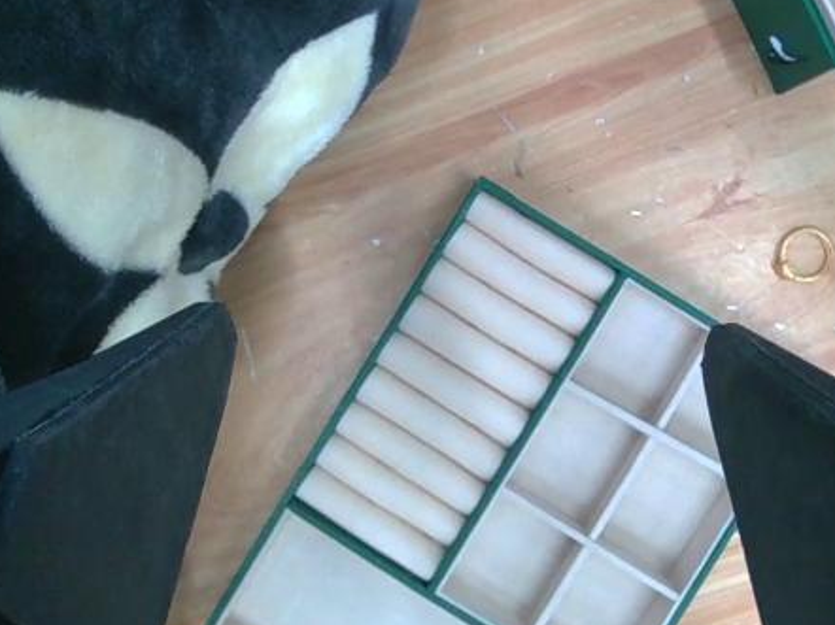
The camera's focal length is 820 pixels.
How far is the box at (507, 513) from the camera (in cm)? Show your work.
Actual span ≈ 15.4 cm
Endpoints: (338, 410), (678, 617)
Apparent span = √((678 − 338)² + (617 − 410)²) = 398 px
Distance from the camera = focal length × actual span / apparent span = 820 × 15.4 / 398 = 31.7 cm
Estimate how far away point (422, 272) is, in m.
0.315
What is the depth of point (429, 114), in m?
0.338
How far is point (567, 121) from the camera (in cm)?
33.6
